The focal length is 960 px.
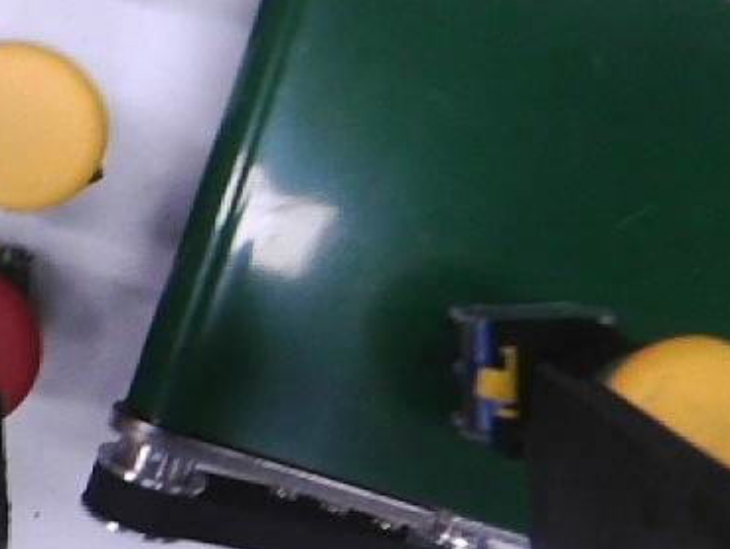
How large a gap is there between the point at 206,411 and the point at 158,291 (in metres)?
0.07

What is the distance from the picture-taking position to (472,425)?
0.20 m

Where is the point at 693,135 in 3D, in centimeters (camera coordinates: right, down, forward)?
(8.4, -3.6, 25.8)

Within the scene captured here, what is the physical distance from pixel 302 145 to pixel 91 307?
97 mm

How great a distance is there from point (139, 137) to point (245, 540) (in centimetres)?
12.1

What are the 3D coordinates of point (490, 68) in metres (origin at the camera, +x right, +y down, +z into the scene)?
(0.031, -0.051, 0.240)

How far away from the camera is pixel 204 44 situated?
0.29 meters

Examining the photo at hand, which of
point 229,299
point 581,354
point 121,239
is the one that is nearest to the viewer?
point 581,354

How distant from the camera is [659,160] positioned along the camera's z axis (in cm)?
25.6

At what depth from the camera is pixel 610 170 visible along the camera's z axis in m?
0.25

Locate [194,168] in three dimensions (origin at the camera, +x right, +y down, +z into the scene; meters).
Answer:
(-0.052, -0.032, 0.289)

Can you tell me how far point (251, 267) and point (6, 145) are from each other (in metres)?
0.06

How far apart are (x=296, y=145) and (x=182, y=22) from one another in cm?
8.1

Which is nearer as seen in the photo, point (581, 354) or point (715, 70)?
point (581, 354)

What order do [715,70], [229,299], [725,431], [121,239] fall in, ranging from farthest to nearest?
1. [121,239]
2. [715,70]
3. [229,299]
4. [725,431]

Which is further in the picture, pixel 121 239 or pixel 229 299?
pixel 121 239

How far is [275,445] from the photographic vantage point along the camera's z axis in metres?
0.23

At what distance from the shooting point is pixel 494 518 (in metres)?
0.25

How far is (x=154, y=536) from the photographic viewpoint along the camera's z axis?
0.23 metres

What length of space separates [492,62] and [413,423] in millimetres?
91

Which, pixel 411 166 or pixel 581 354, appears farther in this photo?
pixel 411 166

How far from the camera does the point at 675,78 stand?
0.26 metres

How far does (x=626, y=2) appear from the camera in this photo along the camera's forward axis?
24.8cm
